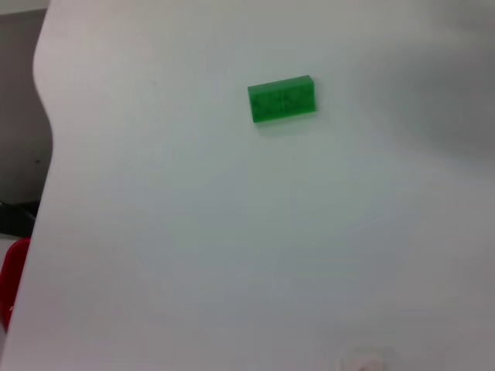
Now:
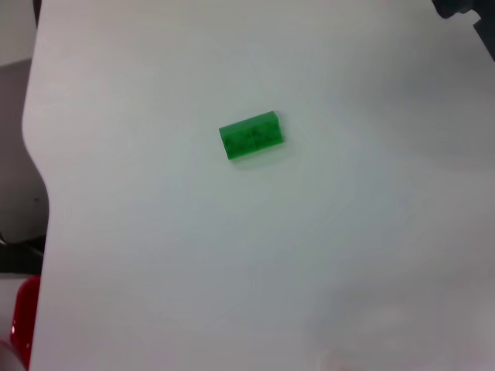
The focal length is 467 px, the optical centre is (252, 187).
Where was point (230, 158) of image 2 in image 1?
[255, 120]
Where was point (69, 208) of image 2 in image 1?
[73, 153]
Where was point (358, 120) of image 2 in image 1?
[400, 97]
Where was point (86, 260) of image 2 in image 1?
[85, 211]
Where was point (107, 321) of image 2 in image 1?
[101, 280]
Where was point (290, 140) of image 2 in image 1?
[323, 108]
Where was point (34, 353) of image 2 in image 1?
[16, 304]
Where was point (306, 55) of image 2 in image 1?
[350, 21]
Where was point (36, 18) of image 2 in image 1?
out of view
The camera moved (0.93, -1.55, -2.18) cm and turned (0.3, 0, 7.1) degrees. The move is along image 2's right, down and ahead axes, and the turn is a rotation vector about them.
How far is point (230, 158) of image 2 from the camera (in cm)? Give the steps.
Match in image 1: (255, 120)
Lens distortion: small
With the camera's turn undone = (255, 120) rotated by (-0.3, 0, -7.1) degrees = (247, 123)
Disparity in y = 123 − 158 = -35 px
Pixels from centre = 123 − 187 = -64 px
Depth = (focal length × move down − pixels from centre × move ahead) / disparity = (467 × (-1.55) − (-64) × (-2.18)) / (-35) = (-723.85 − 139.52) / (-35) = -863.37 / (-35) = 24.7 cm
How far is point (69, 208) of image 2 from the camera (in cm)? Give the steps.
Match in image 1: (73, 153)
Lens distortion: small
With the camera's turn undone = (73, 153) rotated by (-0.3, 0, -7.1) degrees = (70, 178)
Disparity in y = 178 − 208 = -30 px
Pixels from centre = 178 − 187 = -9 px
Depth = (focal length × move down − pixels from centre × move ahead) / disparity = (467 × (-1.55) − (-9) × (-2.18)) / (-30) = (-723.85 − 19.62) / (-30) = -743.47 / (-30) = 24.8 cm
